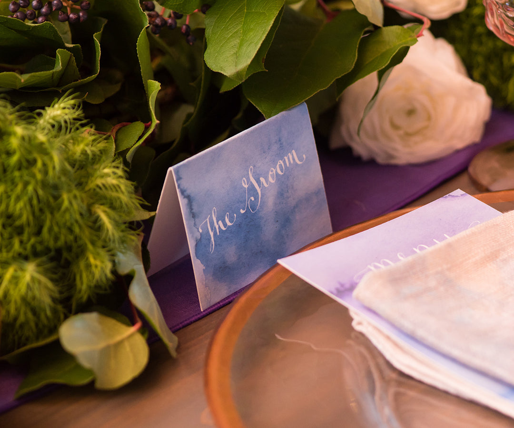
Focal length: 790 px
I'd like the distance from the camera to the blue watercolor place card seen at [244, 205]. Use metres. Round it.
0.27 m.

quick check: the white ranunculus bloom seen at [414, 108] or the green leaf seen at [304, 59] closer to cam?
The green leaf.

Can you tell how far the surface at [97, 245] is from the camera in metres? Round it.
0.23 m.

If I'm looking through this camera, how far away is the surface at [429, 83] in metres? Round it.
0.34 m.

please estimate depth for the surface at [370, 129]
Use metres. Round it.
0.33 m.

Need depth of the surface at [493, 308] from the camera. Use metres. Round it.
0.22 m.

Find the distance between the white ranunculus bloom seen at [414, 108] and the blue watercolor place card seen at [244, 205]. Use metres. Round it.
0.11 m.

